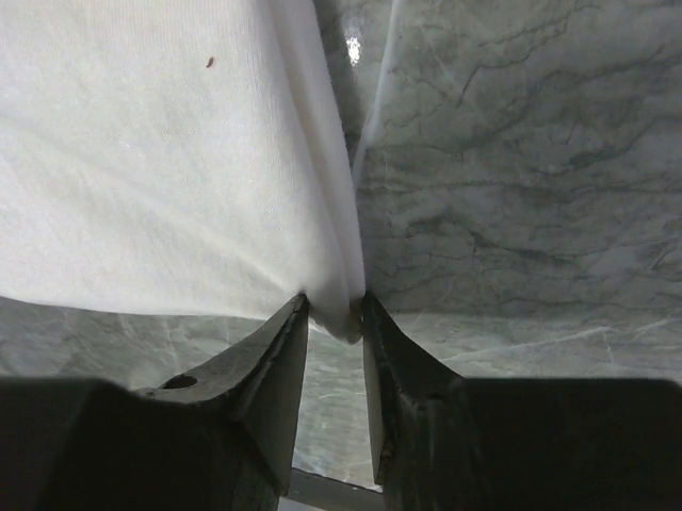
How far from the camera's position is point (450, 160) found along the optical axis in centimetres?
9.8

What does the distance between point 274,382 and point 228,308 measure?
0.089 metres

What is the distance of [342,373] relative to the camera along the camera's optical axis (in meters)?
0.198

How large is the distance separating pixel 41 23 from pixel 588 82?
12.3cm

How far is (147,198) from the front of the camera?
13.8cm

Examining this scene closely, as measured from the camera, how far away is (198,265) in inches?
6.20

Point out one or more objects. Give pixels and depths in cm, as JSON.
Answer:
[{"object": "shirt", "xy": [160, 160], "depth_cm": 12.3}]

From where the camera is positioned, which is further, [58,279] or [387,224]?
[58,279]

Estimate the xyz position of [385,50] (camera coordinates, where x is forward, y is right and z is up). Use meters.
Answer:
(0.084, 0.007, 0.041)

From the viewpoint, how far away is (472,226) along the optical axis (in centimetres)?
11.1

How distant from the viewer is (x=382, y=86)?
9.0 cm

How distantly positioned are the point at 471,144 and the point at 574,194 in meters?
0.026

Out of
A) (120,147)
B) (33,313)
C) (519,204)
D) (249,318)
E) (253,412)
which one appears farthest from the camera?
(33,313)

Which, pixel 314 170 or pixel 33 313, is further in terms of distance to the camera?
pixel 33 313

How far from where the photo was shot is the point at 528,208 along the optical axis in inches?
3.99

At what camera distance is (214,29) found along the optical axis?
0.290 ft

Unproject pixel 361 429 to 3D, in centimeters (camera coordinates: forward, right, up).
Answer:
(24.8, 0.7, -10.5)

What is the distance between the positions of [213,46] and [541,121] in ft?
0.237
